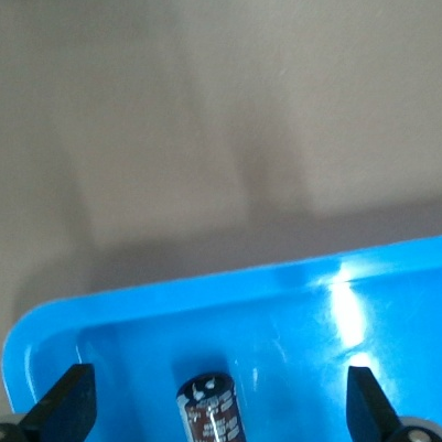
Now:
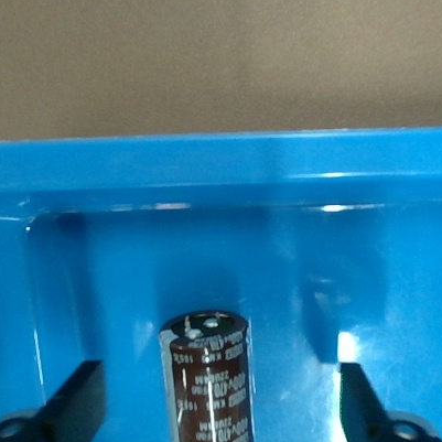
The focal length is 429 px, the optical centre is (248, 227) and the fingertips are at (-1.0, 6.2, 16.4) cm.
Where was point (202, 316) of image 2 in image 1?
[204, 379]
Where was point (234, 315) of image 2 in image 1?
[225, 376]
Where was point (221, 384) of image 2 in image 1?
[221, 427]
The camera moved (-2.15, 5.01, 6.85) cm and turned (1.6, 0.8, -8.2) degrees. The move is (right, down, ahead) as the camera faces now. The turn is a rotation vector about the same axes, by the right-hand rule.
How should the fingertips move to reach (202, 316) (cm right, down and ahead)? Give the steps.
Match in image 1: (204, 379)
Lens distortion: small
Corrected for the turn = (204, 379) rotated by (-1.6, -0.8, 8.2) degrees = (175, 384)
Shift in y = 384 - 316 = 68 px
Pixels from centre = 384 - 227 = 157 px
Depth = (focal length × move down - pixels from centre × move ahead) / shift = (429 × 5.01 - 157 × 6.85) / 68 = (2149.29 - 1075.45) / 68 = 1073.84 / 68 = 15.8 cm
Right of the camera = (x - centre x) × depth / focal length = (202 - 248) × 15.8 / 429 = -1.7 cm
Down from the camera = (y - centre y) × depth / focal length = (316 - 227) × 15.8 / 429 = 3.3 cm
From the fingertips = (right, down, depth) - fingertips = (-1.7, 3.3, 15.8) - (-1.0, 6.2, 16.4) = (-0.7, -2.9, -0.6) cm
Would the fingertips close on that exact spot? no
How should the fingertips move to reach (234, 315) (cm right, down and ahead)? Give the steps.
Match in image 1: (225, 376)
Lens distortion: small
Corrected for the turn = (225, 376) rotated by (-1.6, -0.8, 8.2) degrees = (197, 384)
Shift in y = 384 - 315 = 69 px
Pixels from centre = 384 - 227 = 157 px
Depth = (focal length × move down - pixels from centre × move ahead) / shift = (429 × 5.01 - 157 × 6.85) / 69 = (2149.29 - 1075.45) / 69 = 1073.84 / 69 = 15.6 cm
Right of the camera = (x - centre x) × depth / focal length = (234 - 248) × 15.6 / 429 = -0.5 cm
Down from the camera = (y - centre y) × depth / focal length = (315 - 227) × 15.6 / 429 = 3.2 cm
From the fingertips = (right, down, depth) - fingertips = (-0.5, 3.2, 15.6) - (-1.0, 6.2, 16.4) = (0.5, -3.0, -0.8) cm
Would the fingertips close on that exact spot? no
